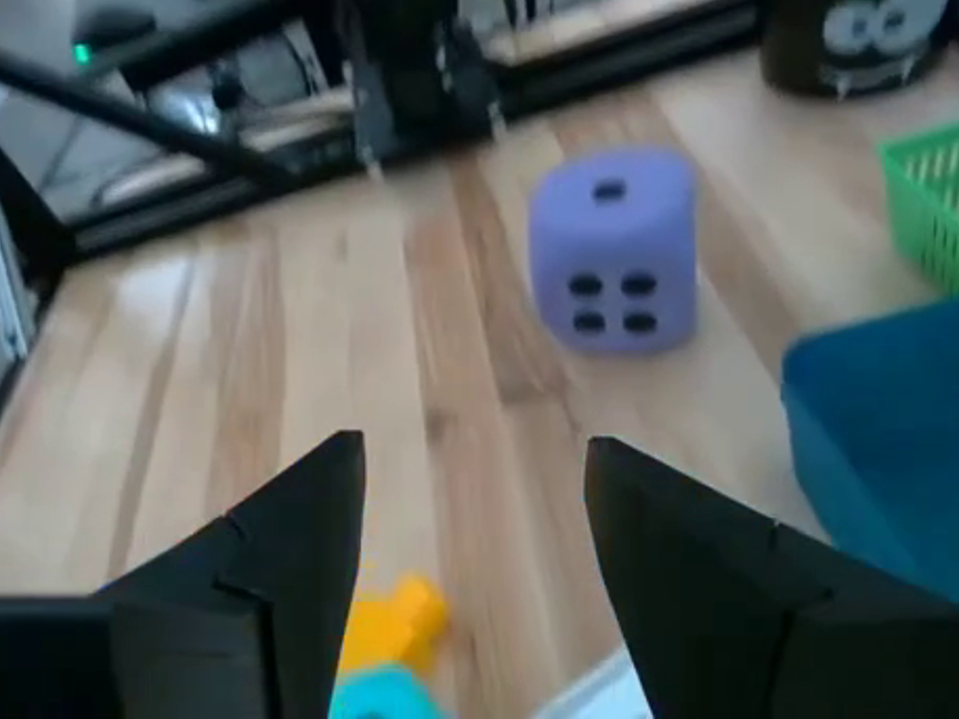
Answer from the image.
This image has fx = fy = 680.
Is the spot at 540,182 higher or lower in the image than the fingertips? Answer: Higher
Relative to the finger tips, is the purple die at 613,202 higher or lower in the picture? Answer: Higher
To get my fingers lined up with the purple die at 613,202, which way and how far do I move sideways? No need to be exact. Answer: Right by 9 centimetres
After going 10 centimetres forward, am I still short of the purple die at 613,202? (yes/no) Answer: Yes
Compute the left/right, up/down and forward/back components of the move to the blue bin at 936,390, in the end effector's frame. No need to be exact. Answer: Right by 21 centimetres, down by 6 centimetres, forward by 16 centimetres
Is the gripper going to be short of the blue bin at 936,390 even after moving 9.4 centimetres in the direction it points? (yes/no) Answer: Yes
